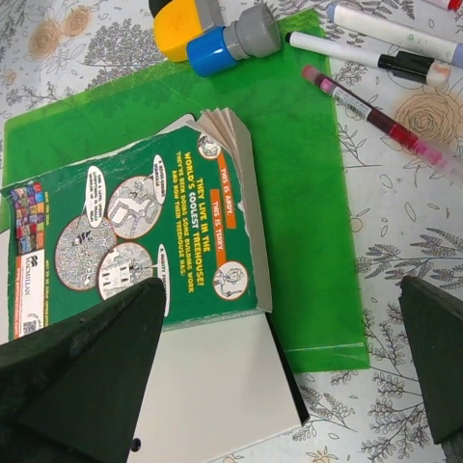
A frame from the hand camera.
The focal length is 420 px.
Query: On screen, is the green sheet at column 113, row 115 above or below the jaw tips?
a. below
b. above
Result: b
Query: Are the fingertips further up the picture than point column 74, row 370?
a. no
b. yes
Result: b
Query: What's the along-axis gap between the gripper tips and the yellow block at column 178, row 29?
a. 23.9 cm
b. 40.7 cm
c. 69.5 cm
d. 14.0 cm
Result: a
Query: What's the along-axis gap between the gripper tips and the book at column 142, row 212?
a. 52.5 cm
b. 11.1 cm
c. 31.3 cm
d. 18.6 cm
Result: b
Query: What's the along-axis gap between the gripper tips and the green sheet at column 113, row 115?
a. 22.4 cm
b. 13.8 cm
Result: a
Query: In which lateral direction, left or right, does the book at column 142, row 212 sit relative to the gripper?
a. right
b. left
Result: b
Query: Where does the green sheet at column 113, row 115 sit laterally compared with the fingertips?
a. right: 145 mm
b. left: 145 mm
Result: b
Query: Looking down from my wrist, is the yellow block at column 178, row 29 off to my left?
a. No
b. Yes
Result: b
